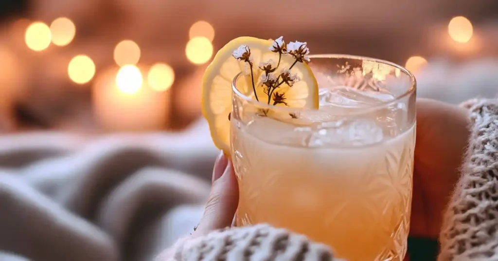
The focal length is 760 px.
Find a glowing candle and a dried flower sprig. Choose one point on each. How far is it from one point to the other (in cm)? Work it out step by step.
Glowing candle: at (128, 101), depth ≈ 71.7 cm
Dried flower sprig: at (270, 69), depth ≈ 34.2 cm
Difference across the image ≈ 12.4 cm
Depth difference = 71.7 − 34.2 = 37.5 cm
Total distance = √(difference across the image² + depth difference²) = √(12.4² + 37.5²) = 39.5 cm
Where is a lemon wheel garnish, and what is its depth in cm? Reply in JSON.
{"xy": [234, 67], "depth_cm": 37.5}
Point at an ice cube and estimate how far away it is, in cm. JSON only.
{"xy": [347, 134], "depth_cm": 33.0}
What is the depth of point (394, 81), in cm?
37.3
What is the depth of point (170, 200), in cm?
55.1
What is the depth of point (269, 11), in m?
0.72
